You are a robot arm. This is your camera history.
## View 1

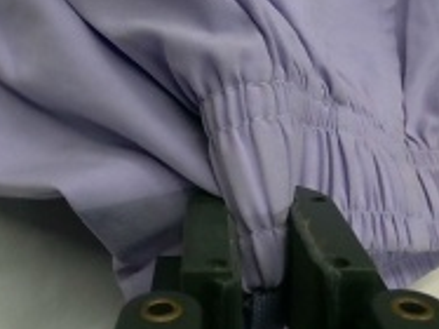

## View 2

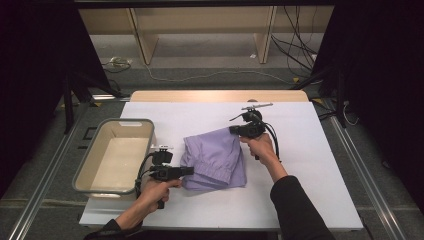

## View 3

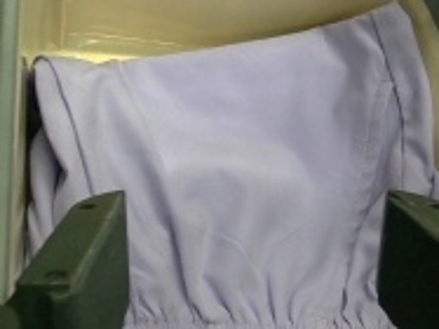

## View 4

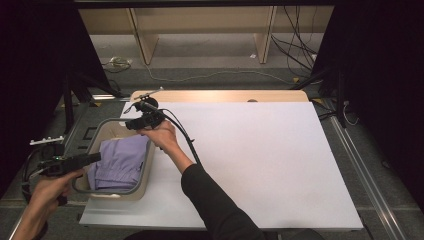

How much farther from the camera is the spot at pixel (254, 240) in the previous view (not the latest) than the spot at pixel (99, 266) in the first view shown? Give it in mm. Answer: 70 mm
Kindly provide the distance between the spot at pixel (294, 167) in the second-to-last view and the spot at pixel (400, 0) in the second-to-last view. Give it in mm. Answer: 100 mm
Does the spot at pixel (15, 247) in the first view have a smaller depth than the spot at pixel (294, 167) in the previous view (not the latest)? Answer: yes
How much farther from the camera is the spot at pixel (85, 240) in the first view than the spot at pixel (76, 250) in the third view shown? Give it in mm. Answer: 71 mm
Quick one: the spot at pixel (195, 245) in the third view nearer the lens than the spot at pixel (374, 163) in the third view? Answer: yes
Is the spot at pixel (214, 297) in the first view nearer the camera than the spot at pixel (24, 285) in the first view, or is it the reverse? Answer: the spot at pixel (214, 297) in the first view
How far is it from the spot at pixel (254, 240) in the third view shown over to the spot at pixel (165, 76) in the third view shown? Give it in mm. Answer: 95 mm
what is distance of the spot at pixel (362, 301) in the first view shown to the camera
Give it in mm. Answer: 75 mm
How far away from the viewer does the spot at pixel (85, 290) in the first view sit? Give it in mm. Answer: 144 mm
